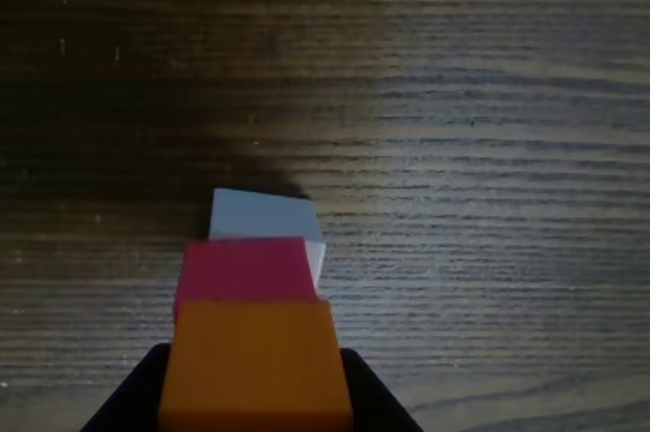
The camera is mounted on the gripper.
Aiming the tool tip at the red cube located at x=247, y=275 without moving forward requires 2 mm to the left and 9 mm up.
To point right at the orange cube located at x=252, y=381, the image-frame shift for the gripper is up.
Along the gripper's own axes, the white cube located at x=268, y=216 is offset from the fingertips by 2 mm to the right, 6 mm up and 47 mm forward.
Moving straight along its axis, the tool tip reaches the level of the red cube located at x=247, y=275 after 19 mm.
